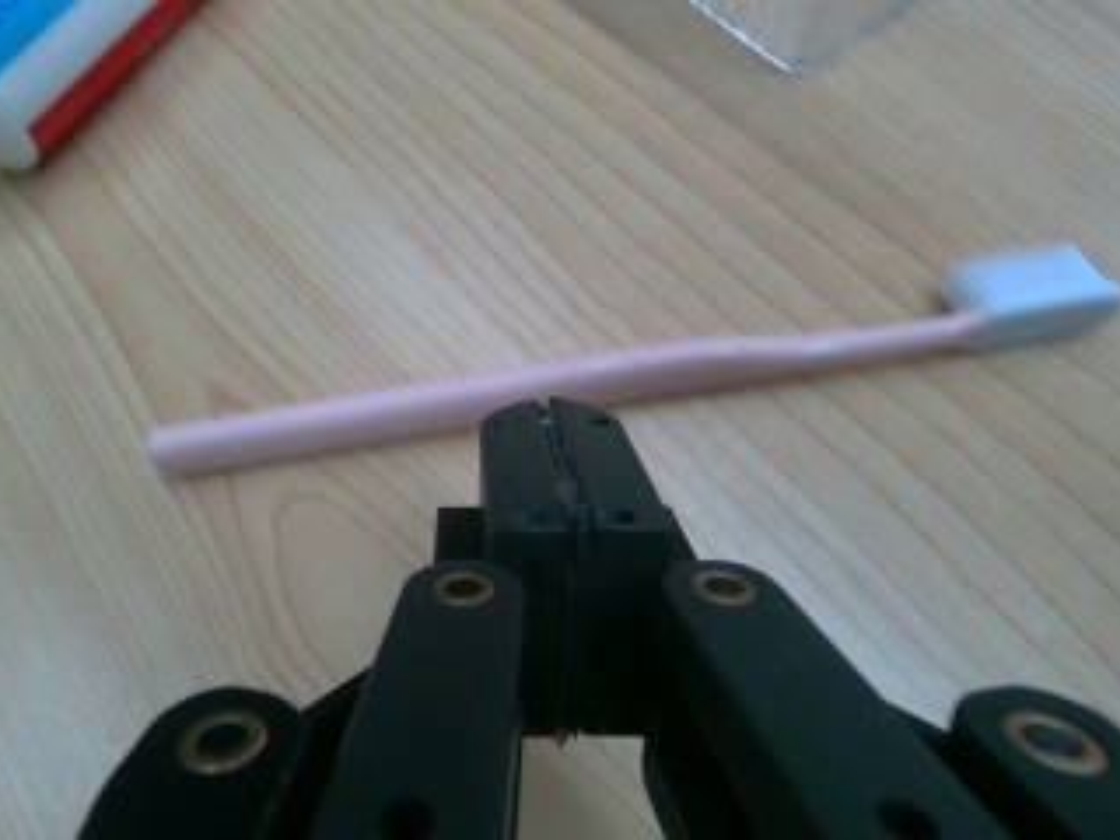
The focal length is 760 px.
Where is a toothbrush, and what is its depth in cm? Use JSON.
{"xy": [1027, 295], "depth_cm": 14.1}
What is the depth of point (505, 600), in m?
0.069
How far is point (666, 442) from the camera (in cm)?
14.8
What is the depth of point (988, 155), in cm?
16.8
